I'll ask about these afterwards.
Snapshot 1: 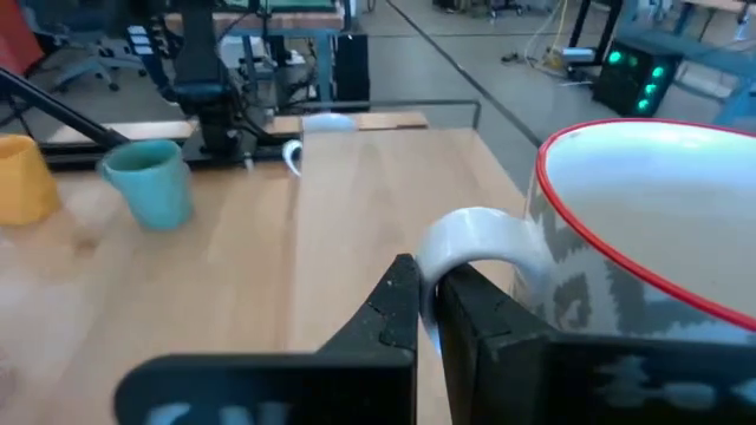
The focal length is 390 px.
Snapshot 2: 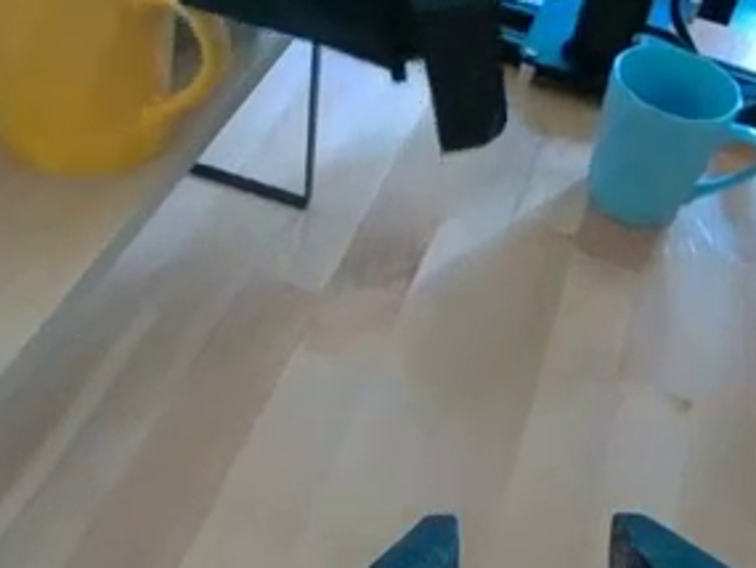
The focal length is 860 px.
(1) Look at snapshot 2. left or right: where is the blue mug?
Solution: right
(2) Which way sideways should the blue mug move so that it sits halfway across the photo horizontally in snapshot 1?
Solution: right
